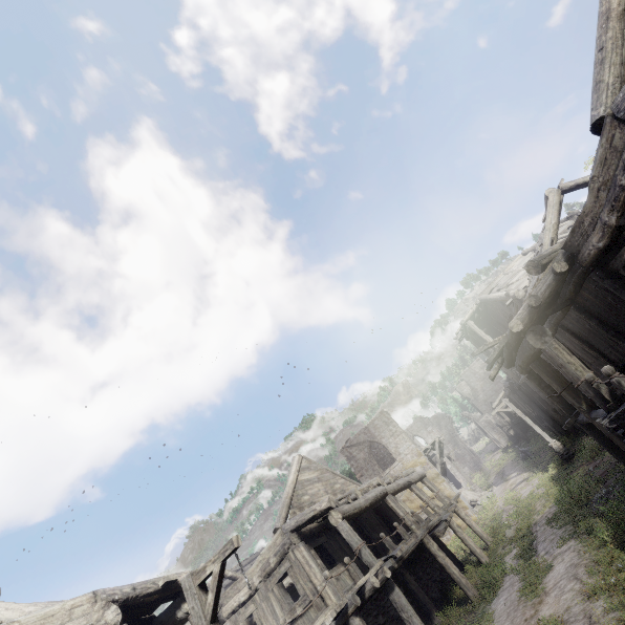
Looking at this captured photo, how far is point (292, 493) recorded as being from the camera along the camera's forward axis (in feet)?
50.3

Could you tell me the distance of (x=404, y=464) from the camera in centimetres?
3033

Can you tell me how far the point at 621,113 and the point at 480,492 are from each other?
36896mm

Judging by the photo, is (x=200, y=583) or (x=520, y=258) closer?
(x=200, y=583)

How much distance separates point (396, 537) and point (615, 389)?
13.5 metres

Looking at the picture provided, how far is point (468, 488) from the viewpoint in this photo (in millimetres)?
42975

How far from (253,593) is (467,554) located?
52.0ft

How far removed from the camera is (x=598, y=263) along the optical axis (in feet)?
25.9

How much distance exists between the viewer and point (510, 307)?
2261 cm

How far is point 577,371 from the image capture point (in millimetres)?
7652

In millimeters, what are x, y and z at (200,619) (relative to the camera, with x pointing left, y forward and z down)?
(2019, 6122, 5552)

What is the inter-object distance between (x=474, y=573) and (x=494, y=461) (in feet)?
106

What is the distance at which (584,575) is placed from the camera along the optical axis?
297 inches

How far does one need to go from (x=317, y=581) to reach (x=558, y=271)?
489 inches

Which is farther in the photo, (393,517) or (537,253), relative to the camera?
(393,517)

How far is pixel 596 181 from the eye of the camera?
5987mm

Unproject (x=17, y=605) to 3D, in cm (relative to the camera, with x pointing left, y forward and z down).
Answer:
(731, 841, 726)

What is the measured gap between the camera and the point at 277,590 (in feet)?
41.0

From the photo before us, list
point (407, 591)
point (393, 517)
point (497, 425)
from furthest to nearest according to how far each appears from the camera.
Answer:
point (497, 425), point (393, 517), point (407, 591)

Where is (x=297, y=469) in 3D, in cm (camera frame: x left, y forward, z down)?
(76, 1705, 794)

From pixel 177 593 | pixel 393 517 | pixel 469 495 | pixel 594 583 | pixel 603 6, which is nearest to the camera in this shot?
pixel 603 6

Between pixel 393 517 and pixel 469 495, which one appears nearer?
pixel 393 517

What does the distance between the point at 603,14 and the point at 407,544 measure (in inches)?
615
